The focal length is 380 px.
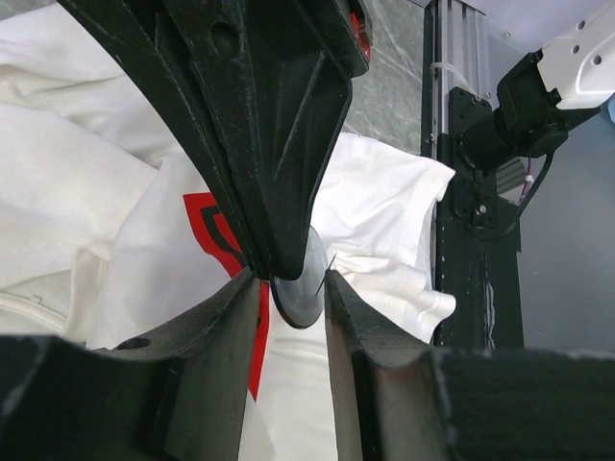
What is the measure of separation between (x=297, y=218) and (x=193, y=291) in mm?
82

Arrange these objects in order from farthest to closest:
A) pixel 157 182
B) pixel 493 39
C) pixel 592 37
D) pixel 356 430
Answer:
pixel 493 39 > pixel 592 37 > pixel 157 182 > pixel 356 430

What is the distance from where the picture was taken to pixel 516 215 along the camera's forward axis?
41.7 centimetres

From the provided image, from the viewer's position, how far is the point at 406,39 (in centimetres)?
52.3

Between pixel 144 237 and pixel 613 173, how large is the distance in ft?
2.40

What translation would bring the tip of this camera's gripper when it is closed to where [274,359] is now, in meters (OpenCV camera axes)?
(-0.021, 0.089, 0.166)

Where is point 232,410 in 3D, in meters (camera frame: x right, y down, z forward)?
(-0.020, 0.049, 0.103)

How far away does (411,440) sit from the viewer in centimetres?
4.4

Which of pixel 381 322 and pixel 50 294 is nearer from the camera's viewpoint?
pixel 381 322

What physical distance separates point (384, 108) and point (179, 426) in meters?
0.46

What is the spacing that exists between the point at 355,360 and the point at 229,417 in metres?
0.05

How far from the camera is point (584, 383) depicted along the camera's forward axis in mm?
32

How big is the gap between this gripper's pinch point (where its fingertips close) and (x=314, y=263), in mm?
14

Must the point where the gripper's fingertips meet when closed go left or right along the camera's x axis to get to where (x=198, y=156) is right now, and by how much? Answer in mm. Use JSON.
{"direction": "left", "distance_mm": 27}

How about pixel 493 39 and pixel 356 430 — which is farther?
pixel 493 39

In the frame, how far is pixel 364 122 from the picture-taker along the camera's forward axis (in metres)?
0.44

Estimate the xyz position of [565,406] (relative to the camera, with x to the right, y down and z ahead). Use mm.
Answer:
(21, 14, 31)

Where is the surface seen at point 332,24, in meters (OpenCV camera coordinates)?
(0.008, -0.067, 0.121)

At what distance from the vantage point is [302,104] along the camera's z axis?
0.410ft

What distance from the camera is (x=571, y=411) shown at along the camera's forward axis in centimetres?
3.0

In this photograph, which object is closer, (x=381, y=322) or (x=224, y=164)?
(x=381, y=322)

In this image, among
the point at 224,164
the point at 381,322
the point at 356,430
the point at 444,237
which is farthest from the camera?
the point at 444,237

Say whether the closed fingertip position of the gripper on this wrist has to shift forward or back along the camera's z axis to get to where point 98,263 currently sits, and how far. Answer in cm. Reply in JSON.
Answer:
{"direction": "forward", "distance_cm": 11.0}

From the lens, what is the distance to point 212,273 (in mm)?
194

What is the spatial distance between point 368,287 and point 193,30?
0.30m

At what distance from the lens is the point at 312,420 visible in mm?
314

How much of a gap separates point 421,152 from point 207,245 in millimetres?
329
